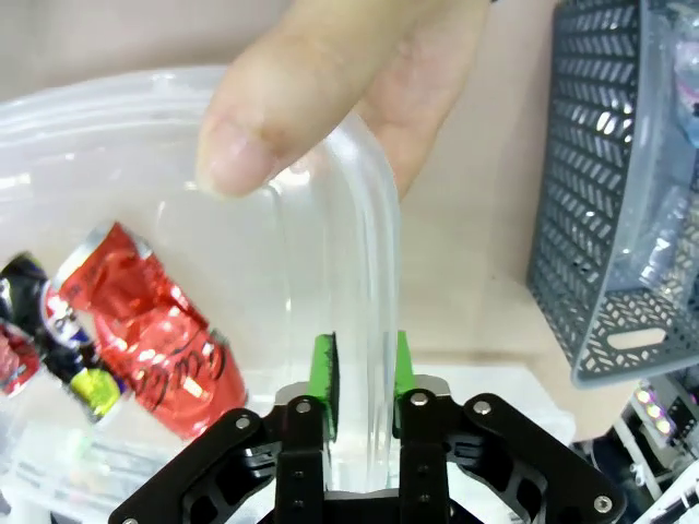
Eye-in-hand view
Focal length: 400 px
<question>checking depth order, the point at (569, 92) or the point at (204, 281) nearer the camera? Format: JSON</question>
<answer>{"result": "point at (569, 92)"}</answer>
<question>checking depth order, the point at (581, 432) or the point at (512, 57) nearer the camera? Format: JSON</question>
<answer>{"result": "point at (512, 57)"}</answer>
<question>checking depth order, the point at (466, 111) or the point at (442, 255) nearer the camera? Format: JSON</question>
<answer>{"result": "point at (466, 111)"}</answer>
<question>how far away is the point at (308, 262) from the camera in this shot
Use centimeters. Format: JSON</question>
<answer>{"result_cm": 32.4}</answer>
